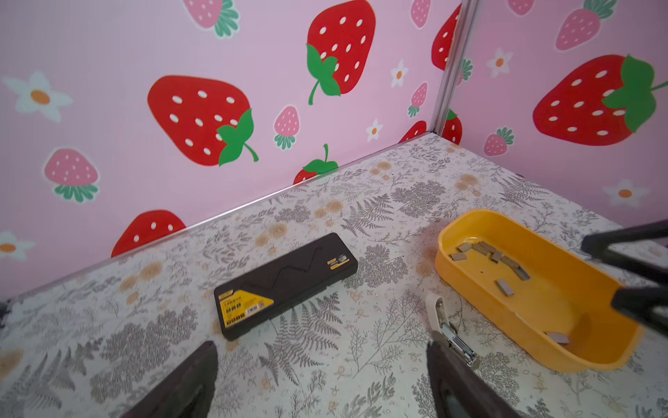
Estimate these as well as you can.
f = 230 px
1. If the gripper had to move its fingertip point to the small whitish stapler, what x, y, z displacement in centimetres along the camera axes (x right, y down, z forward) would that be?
[17.5, 10.6, 24.4]
